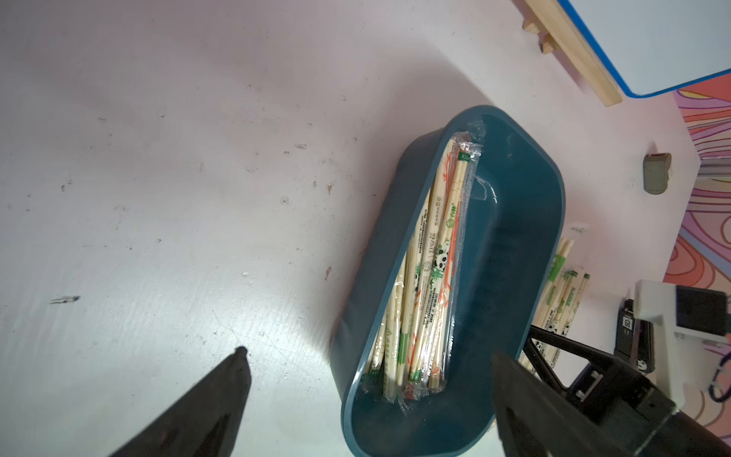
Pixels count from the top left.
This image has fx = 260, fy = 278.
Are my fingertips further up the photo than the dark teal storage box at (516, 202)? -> No.
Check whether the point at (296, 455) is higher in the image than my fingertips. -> No.
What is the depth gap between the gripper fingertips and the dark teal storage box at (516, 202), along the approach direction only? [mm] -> Still 188 mm.
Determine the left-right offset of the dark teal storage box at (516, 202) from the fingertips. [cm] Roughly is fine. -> Probably 16 cm right.
